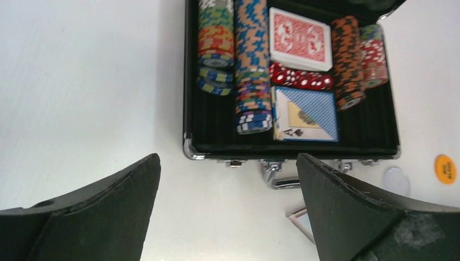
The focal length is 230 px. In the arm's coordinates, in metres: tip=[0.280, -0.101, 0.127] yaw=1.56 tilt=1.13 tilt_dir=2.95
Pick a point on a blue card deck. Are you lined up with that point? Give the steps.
Blue card deck: at (305, 115)
Spot straight below the gripper: (192, 169)
Gap right in the picture ≈ 0.130 m
Gap up in the picture ≈ 0.064 m
Picture right, in the arm's axes = (cos(yaw), sin(yaw)) = (cos(1.56), sin(1.56)) = (0.011, 1.000)
Picture up, in the arm's axes = (-sin(yaw), cos(yaw)) = (-1.000, 0.011)
Move = gap right · picture right + gap up · picture up = 0.130 · (0.011, 1.000) + 0.064 · (-1.000, 0.011) = (-0.063, 0.131) m
Target = tip + move = (0.280, -0.101) + (-0.063, 0.131) = (0.217, 0.030) m
Length of the move = √((-0.063)² + 0.131²) = 0.145 m
Lined up (within 0.02 m)? 0.145 ≥ 0.02, so no
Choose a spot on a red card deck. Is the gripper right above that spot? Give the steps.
Red card deck: at (300, 38)
Spot straight below the gripper: (192, 169)
Gap right in the picture ≈ 0.128 m
Gap up in the picture ≈ 0.166 m
Picture right, in the arm's axes = (cos(yaw), sin(yaw)) = (cos(1.56), sin(1.56)) = (0.011, 1.000)
Picture up, in the arm's axes = (-sin(yaw), cos(yaw)) = (-1.000, 0.011)
Move = gap right · picture right + gap up · picture up = 0.128 · (0.011, 1.000) + 0.166 · (-1.000, 0.011) = (-0.165, 0.130) m
Target = tip + move = (0.280, -0.101) + (-0.165, 0.130) = (0.115, 0.029) m
Length of the move = √((-0.165)² + 0.130²) = 0.210 m
Lined up (within 0.02 m)? 0.210 ≥ 0.02, so no
